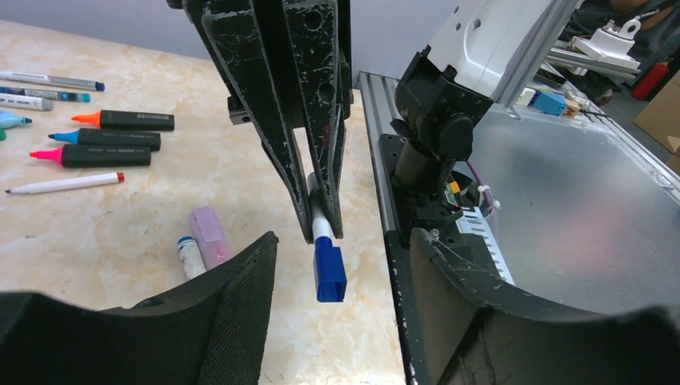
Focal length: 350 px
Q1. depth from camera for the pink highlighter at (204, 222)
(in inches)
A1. Roughly 11.9 inches.

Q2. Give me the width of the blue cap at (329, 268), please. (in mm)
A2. I'd say 13 millimeters.

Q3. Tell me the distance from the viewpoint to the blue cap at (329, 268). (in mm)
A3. Maybe 152 millimeters.

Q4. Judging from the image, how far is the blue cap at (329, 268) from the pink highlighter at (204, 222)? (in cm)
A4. My estimate is 19.1 centimeters.

